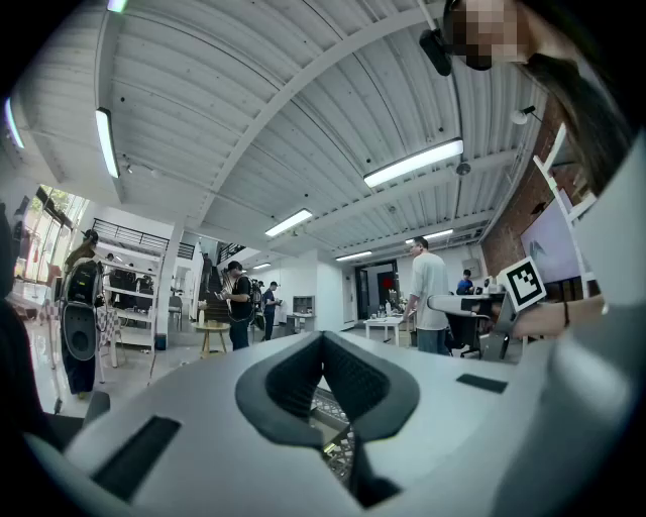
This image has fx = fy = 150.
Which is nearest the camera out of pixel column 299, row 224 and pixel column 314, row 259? pixel column 299, row 224
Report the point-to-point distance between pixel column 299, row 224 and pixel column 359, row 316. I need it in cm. approx. 385 cm
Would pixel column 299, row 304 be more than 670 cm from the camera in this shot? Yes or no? no
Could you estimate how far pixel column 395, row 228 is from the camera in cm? approx. 372 cm
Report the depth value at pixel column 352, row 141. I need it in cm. approx. 156 cm
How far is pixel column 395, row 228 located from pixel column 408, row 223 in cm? approx. 36 cm
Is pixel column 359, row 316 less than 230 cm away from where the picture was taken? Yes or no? no
